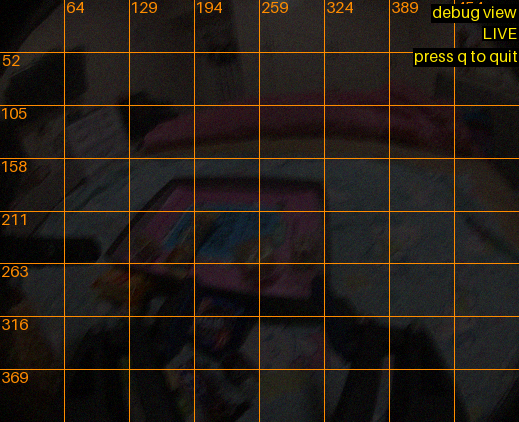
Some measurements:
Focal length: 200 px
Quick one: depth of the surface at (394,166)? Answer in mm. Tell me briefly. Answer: About 416 millimetres.
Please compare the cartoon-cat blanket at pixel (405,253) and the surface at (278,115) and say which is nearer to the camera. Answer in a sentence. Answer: The cartoon-cat blanket at pixel (405,253) is the nearer one.
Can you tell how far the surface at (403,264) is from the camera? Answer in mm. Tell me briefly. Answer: Looks like 210 millimetres.
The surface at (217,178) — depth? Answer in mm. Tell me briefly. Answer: Close to 379 millimetres.
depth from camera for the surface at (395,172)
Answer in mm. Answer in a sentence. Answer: I'd say 390 millimetres.
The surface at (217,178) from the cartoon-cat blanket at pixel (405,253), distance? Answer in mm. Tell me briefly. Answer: About 353 millimetres apart.
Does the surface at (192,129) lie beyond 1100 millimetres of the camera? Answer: No
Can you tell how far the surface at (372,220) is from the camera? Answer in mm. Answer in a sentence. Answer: That's 275 millimetres.
